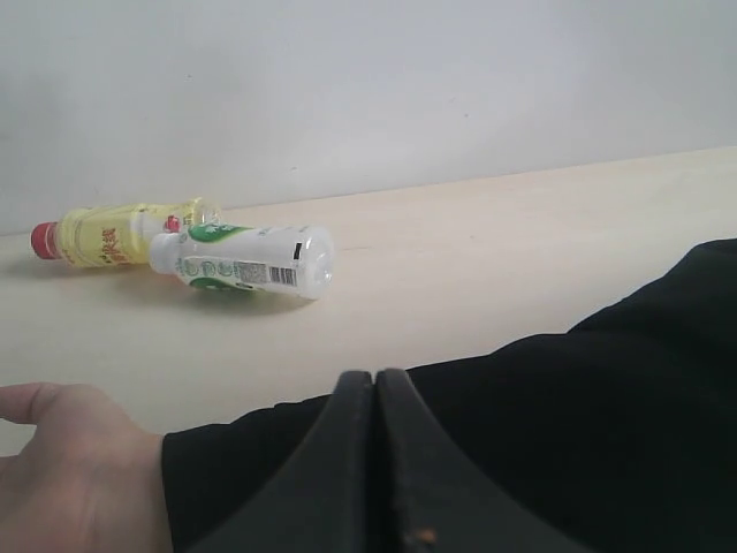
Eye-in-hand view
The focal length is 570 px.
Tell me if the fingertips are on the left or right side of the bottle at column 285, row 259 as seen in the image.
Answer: right
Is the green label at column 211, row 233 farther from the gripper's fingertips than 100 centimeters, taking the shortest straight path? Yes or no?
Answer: no
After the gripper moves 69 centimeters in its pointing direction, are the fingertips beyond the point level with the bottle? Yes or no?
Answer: yes
